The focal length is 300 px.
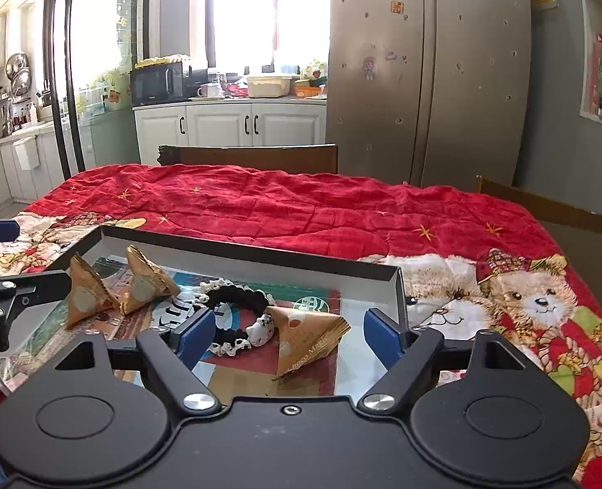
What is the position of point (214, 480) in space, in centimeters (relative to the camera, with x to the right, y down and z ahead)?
(-1.3, 3.7, 3.6)

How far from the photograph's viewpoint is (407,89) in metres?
1.099

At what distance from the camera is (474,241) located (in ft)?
1.154

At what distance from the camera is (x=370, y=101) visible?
116.2cm

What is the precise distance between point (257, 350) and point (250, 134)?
5.490 ft

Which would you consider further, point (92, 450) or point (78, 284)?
point (78, 284)

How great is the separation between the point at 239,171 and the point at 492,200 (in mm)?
448

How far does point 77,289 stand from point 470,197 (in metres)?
0.562

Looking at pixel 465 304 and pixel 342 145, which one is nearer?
pixel 465 304

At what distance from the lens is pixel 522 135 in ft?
3.575

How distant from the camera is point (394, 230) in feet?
1.235

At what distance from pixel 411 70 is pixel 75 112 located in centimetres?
185.0

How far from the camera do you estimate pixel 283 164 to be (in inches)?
27.62

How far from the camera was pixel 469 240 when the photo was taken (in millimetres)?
354

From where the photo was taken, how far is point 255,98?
1658mm

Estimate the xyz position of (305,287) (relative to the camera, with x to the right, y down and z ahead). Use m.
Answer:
(0.004, 0.038, 0.270)

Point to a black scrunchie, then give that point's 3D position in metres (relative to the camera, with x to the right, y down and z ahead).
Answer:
(236, 301), at (-0.052, 0.046, 0.244)

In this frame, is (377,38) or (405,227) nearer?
(405,227)
